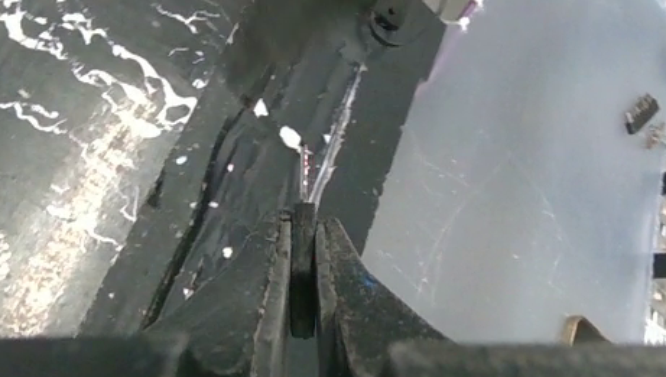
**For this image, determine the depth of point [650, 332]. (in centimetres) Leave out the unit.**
68.5

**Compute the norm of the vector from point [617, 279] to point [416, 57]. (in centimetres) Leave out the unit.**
33.6

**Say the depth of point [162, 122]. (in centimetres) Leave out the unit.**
36.4

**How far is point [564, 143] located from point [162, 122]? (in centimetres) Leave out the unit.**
42.1

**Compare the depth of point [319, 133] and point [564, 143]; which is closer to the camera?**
point [319, 133]

